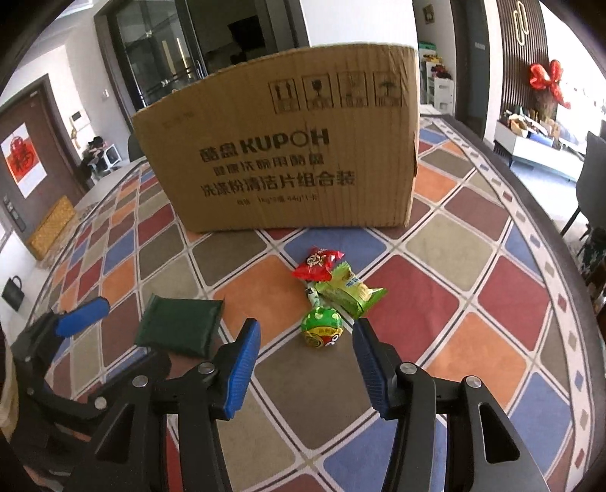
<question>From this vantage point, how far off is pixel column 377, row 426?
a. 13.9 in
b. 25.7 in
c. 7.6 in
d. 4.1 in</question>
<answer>d</answer>
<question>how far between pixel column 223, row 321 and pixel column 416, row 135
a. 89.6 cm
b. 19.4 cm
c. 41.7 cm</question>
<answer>b</answer>
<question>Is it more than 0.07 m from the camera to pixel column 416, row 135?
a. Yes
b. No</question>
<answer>a</answer>
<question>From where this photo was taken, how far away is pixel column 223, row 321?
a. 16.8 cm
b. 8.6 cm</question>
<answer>a</answer>
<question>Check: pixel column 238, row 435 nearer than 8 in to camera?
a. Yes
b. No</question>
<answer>a</answer>
